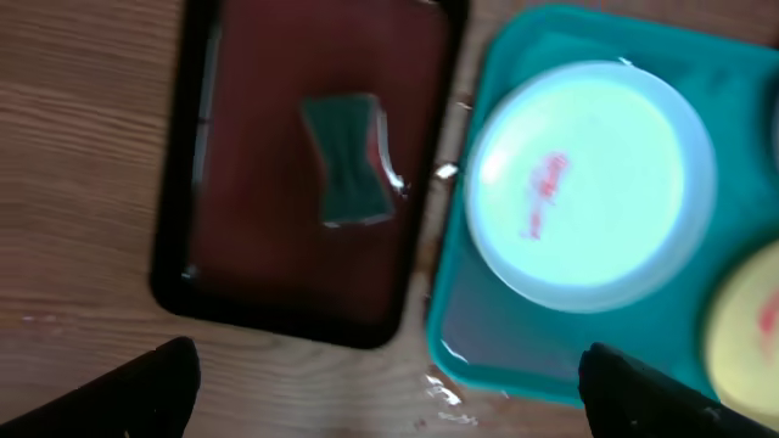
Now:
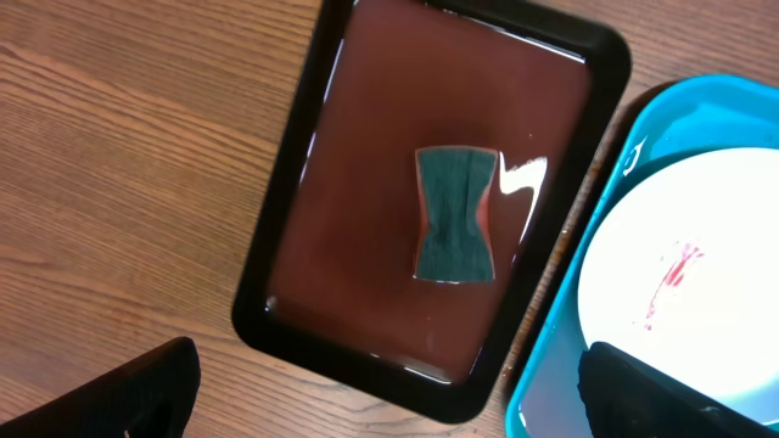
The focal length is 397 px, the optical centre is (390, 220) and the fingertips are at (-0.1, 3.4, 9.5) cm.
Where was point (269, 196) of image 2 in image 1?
[168, 170]
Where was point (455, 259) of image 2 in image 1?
[354, 199]
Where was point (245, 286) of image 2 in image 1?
[162, 259]
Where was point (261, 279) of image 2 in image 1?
[178, 252]
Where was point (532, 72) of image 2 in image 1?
[395, 19]
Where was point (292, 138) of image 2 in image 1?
[181, 110]
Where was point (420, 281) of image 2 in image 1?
[330, 229]
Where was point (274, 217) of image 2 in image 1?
[180, 191]
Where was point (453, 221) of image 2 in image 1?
[345, 165]
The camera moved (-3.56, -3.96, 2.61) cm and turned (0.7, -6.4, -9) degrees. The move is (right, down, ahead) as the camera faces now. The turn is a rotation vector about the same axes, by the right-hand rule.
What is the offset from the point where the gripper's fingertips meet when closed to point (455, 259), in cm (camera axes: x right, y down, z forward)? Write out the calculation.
In image 1: (354, 199)
Lens distortion: small
Corrected for the turn = (354, 199) rotated by (-0.7, 6.4, 9) degrees = (402, 202)
Parallax in y = 202 − 259 = -57 px
Pixels from centre = 202 − 220 = -18 px
Depth = (focal length × move down − pixels from centre × move ahead) ÷ parallax = (397 × (-3.96) − (-18) × 2.61) ÷ (-57) = (-1572.12 − (-46.98)) ÷ (-57) = -1525.14 ÷ (-57) = 26.8 cm
Right of the camera = (x − centre x) × depth ÷ focal length = (455 − 390) × 26.8 ÷ 397 = 4.4 cm
Down from the camera = (y − centre y) × depth ÷ focal length = (259 − 220) × 26.8 ÷ 397 = 2.6 cm
From the fingertips = (right, down, depth) − fingertips = (4.4, 2.6, 26.8) − (-0.1, 3.4, 9.5) = (4.5, -0.8, 17.3) cm
Between the fingers? no
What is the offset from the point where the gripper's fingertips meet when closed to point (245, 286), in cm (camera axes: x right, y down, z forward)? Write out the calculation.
In image 1: (162, 259)
Lens distortion: small
Corrected for the turn = (162, 259) rotated by (-0.7, 6.4, 9) degrees = (214, 231)
Parallax in y = 231 − 286 = -55 px
Pixels from centre = 231 − 220 = 11 px
Depth = (focal length × move down − pixels from centre × move ahead) ÷ parallax = (397 × (-3.96) − 11 × 2.61) ÷ (-55) = (-1572.12 − 28.71) ÷ (-55) = -1600.83 ÷ (-55) = 29.1 cm
Right of the camera = (x − centre x) × depth ÷ focal length = (245 − 390) × 29.1 ÷ 397 = -10.6 cm
Down from the camera = (y − centre y) × depth ÷ focal length = (286 − 220) × 29.1 ÷ 397 = 4.8 cm
From the fingertips = (right, down, depth) − fingertips = (-10.6, 4.8, 29.1) − (-0.1, 3.4, 9.5) = (-10.5, 1.4, 19.6) cm
Between the fingers? no
